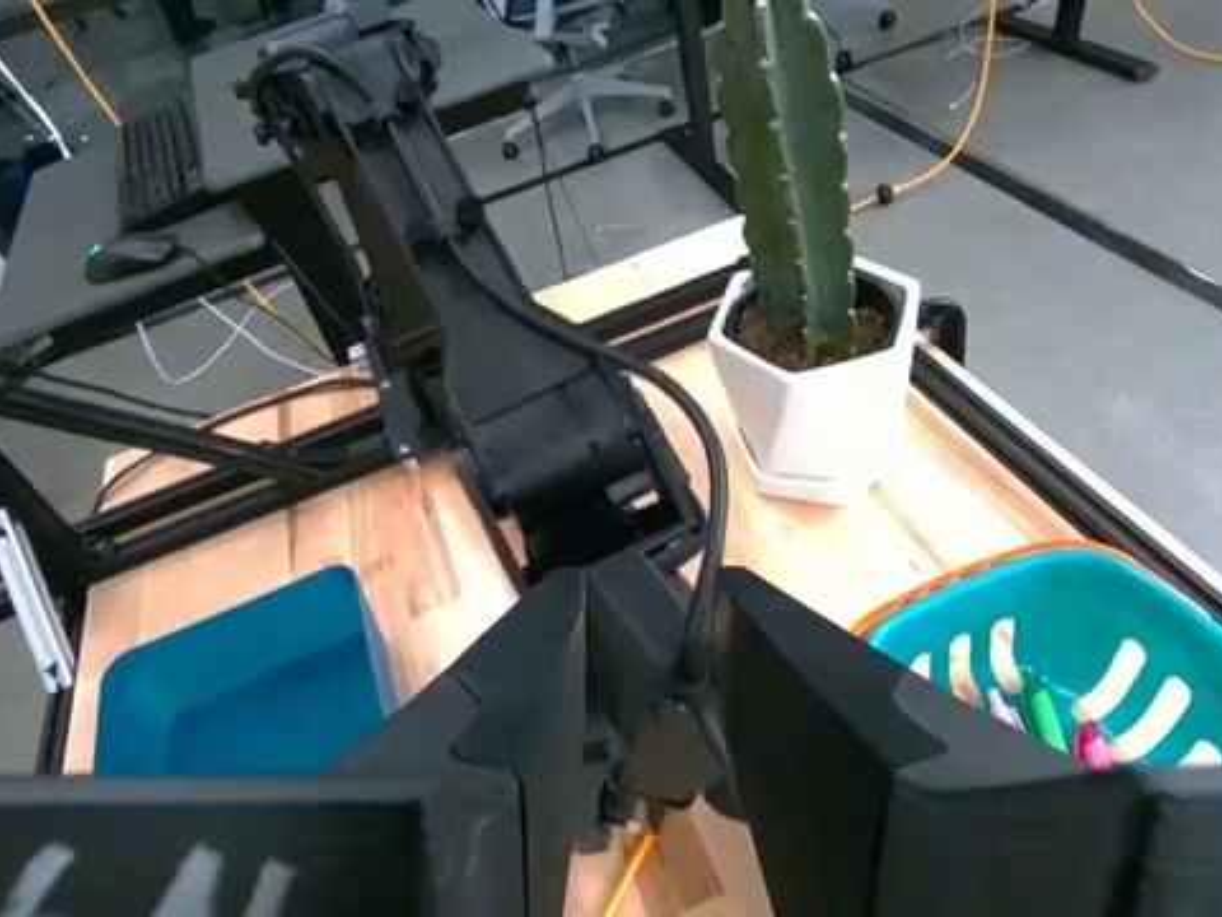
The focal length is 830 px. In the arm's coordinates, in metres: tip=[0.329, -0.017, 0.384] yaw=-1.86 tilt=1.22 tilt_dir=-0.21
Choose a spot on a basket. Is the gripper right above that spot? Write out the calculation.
Basket: pixel (1136, 661)
Where the gripper would land: below the image
Offset right in the image ~ 0.217 m
Offset up in the image ~ 0.189 m
Image right, in the arm's axes = (cos(yaw), sin(yaw)) = (cos(-1.86), sin(-1.86)) = (-0.285, -0.958)
Image up, in the arm's axes = (-sin(yaw), cos(yaw)) = (0.958, -0.285)
Move = offset right * image right + offset up * image up = 0.217 * (-0.285, -0.958) + 0.189 * (0.958, -0.285) = (0.119, -0.262) m
Target = tip + move = (0.329, -0.017) + (0.119, -0.262) = (0.448, -0.279) m
Distance to move = sqrt(0.119**2 + (-0.262)**2) = 0.288 m
Lined up (within 0.02 m)? 0.288 >= 0.02, so no
